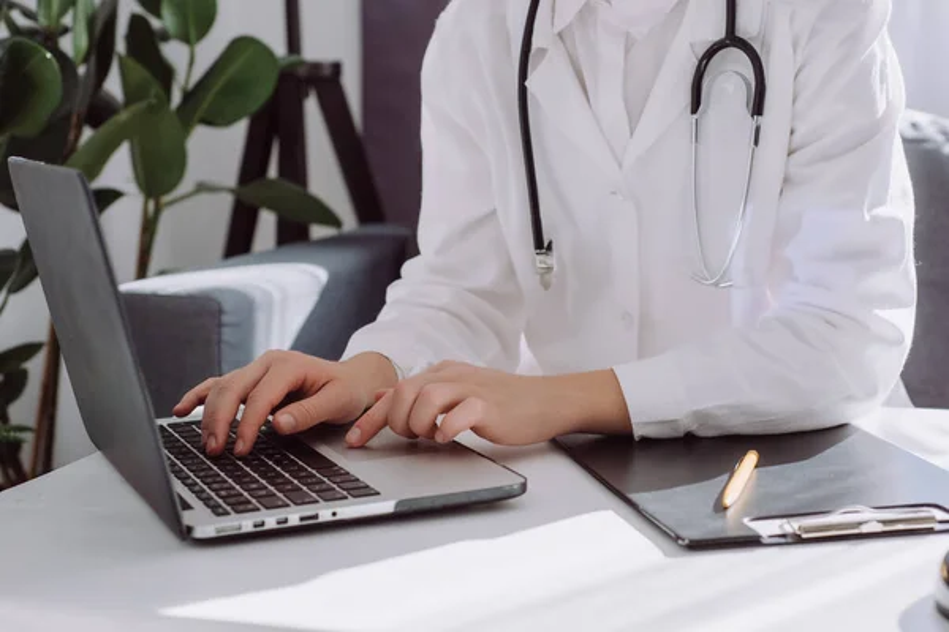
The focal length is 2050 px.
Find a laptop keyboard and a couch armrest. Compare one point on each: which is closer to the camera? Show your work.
Laptop keyboard: at (257, 473), depth ≈ 129.3 cm
Couch armrest: at (261, 308), depth ≈ 216.6 cm
Compare the depths: 129.3 < 216.6
Answer: laptop keyboard
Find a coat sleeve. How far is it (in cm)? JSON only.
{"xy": [451, 236], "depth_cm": 178.5}
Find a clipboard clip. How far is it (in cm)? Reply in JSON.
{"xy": [861, 522], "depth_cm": 122.0}
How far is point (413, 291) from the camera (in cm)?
176.8
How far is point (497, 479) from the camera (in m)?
1.28
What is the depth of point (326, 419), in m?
1.42
